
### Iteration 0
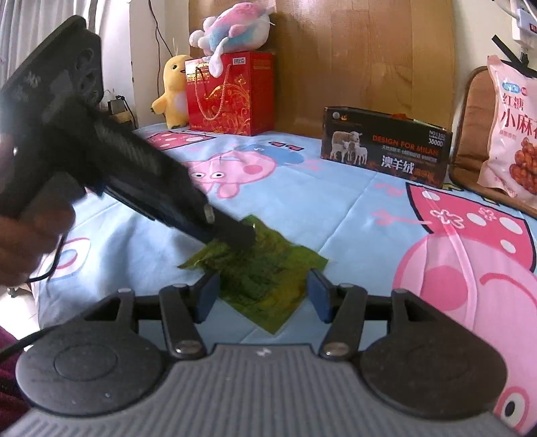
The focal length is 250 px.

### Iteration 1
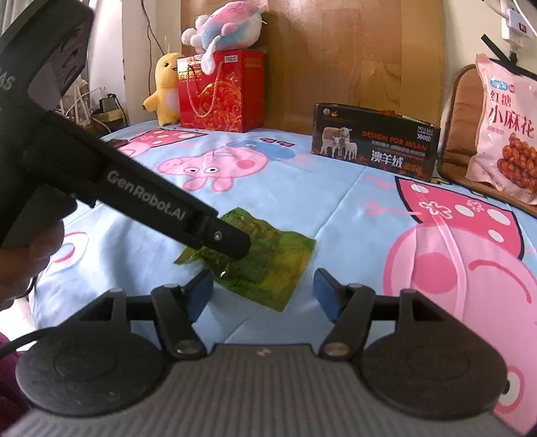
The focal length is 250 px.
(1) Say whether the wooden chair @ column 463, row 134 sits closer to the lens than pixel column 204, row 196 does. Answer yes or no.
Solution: No
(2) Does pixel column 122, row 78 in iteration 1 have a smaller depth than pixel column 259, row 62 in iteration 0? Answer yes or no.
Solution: No
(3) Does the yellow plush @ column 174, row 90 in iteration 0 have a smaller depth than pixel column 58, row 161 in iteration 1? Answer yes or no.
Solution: No
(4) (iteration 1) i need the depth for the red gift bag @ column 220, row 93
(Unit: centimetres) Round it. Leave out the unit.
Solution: 52
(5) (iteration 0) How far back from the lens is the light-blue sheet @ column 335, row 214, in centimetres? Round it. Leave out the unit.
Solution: 23
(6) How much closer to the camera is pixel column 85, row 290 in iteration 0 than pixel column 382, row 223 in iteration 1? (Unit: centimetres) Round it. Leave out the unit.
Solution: 6
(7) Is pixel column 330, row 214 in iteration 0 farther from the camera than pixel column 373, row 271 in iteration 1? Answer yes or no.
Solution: Yes
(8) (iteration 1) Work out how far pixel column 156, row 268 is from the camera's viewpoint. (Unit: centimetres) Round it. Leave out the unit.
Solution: 17
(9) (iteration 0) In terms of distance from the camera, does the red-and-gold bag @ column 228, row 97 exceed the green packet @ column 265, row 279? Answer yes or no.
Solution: Yes
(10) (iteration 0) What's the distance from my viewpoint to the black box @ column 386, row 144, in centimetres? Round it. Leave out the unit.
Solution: 32
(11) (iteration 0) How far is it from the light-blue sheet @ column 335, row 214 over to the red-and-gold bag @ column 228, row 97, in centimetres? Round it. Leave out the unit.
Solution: 42
